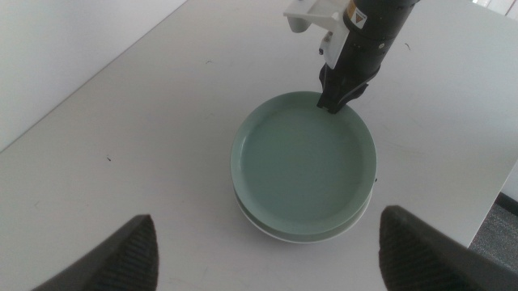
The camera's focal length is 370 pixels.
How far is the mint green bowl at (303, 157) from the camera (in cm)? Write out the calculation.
Real size ~ 18.6 cm
Edges: (303, 92), (303, 242)
Size in the image = 242 - 92 = 150 px
Distance = focal length * real size / size in the image = 370 * 18.6 / 150 = 45.9 cm
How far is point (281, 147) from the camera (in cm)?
46.5
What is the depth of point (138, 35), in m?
0.677
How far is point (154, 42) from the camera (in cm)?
68.2
